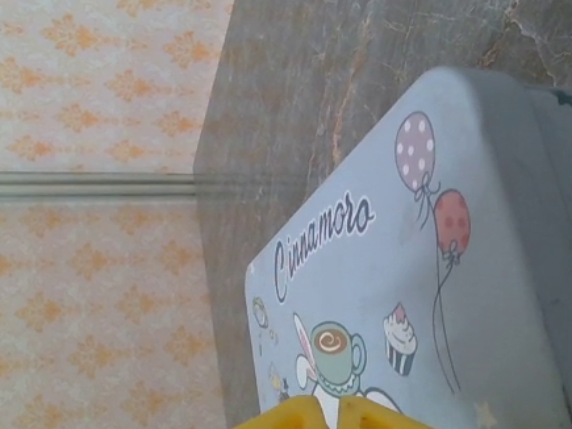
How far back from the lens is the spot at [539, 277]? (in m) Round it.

0.08 m

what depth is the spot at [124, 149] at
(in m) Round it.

0.78 m

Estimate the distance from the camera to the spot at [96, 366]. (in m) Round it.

0.72 m

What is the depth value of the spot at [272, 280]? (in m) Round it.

0.19 m

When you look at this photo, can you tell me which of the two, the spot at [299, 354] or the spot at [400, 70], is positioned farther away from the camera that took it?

the spot at [400, 70]

